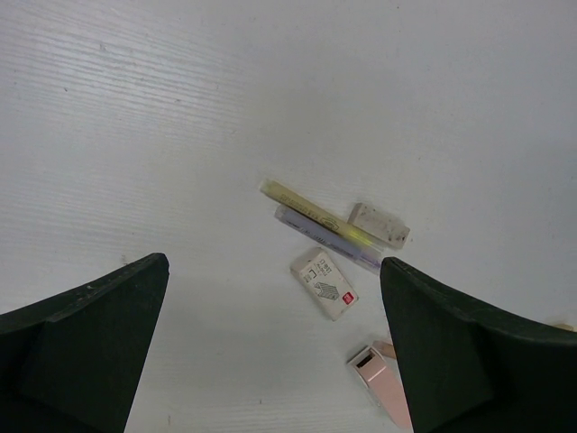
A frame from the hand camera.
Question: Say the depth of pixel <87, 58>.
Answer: 23.4 centimeters

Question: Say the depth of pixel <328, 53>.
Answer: 28.4 centimeters

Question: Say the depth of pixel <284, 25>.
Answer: 27.2 centimeters

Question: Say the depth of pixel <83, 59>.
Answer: 23.3 centimeters

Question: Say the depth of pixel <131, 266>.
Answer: 12.6 centimeters

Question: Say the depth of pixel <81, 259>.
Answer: 24.1 centimeters

